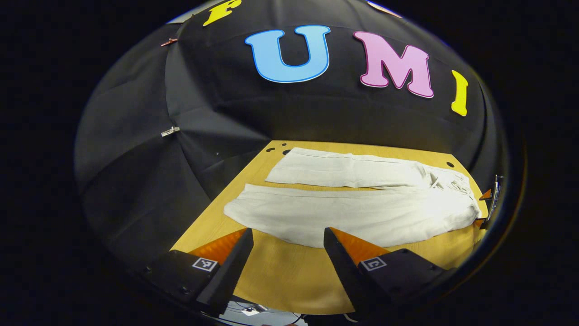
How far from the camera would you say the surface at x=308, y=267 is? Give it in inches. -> I'd say 8.4 in.
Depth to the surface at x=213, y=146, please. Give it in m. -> 0.713 m, roughly.
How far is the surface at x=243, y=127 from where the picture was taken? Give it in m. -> Estimated at 0.718 m.
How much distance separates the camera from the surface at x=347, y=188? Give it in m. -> 0.416 m, roughly.
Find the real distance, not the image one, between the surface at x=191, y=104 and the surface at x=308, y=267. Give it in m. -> About 0.871 m apart.
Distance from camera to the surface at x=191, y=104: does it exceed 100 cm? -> nope
